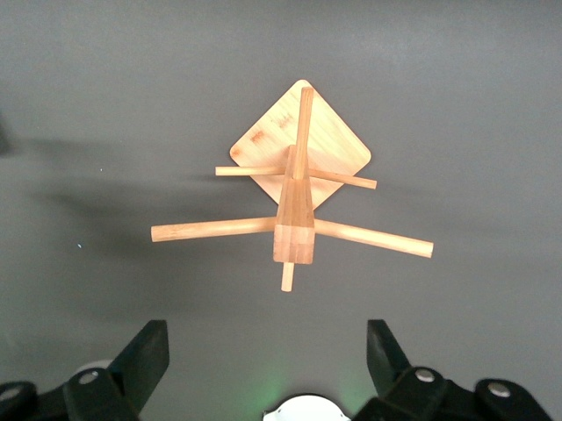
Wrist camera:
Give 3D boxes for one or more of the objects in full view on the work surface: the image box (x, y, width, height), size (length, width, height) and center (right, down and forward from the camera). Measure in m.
1. wooden mug rack: [151, 80, 282, 212]; [0.159, 0.157, 0.341]; [0.020, -0.038, 0.368] m

